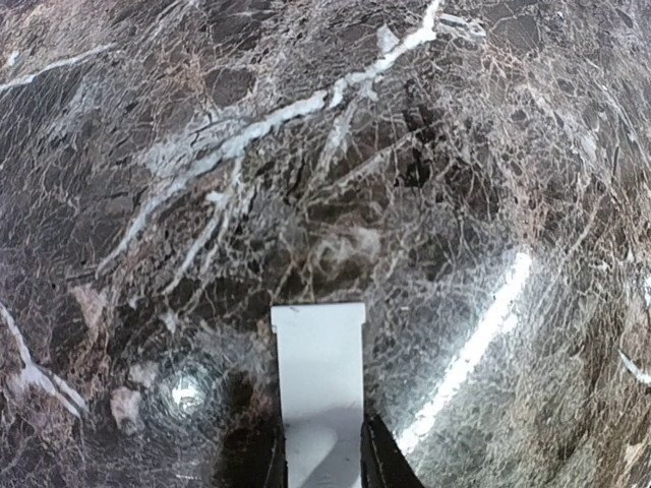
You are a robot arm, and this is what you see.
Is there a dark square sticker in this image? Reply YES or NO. NO.
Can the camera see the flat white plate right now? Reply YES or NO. YES.
